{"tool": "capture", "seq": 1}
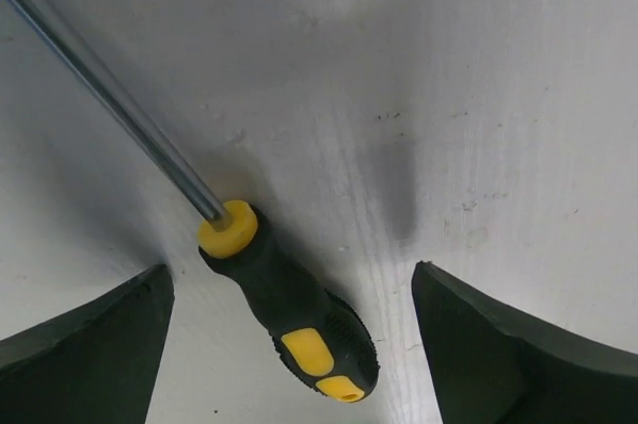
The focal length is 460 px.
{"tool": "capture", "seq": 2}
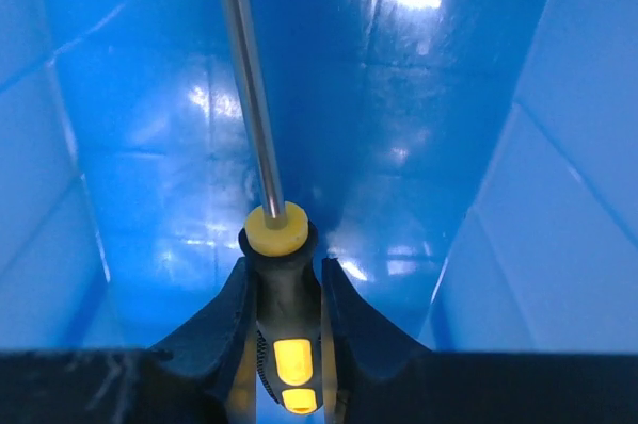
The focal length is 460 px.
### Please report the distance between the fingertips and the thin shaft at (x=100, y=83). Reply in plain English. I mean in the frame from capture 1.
That's about 7.9 centimetres.

